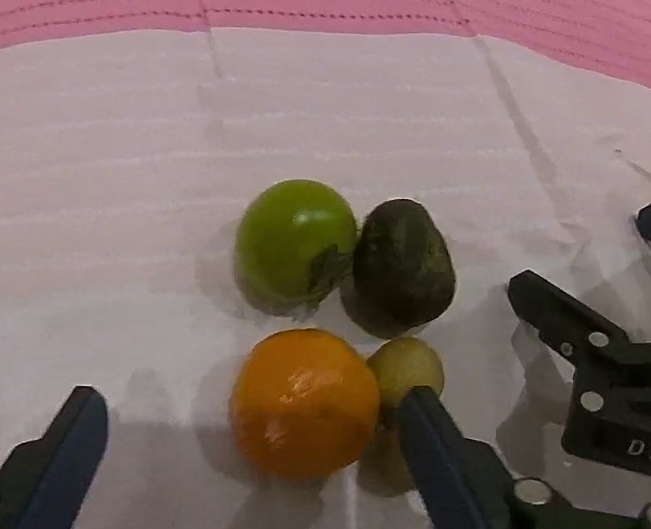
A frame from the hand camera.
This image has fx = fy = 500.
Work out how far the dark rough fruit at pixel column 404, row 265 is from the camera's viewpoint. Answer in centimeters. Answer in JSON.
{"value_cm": 14.4}
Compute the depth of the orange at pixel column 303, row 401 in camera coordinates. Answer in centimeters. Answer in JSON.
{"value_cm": 11.7}
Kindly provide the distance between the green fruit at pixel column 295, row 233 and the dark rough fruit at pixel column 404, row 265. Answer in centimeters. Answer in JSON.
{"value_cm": 3.3}
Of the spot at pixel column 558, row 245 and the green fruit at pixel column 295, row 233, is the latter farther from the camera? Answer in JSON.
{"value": false}
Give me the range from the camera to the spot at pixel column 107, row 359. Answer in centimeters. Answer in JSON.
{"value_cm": 13.9}
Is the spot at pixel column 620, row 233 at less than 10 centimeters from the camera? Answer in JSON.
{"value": false}
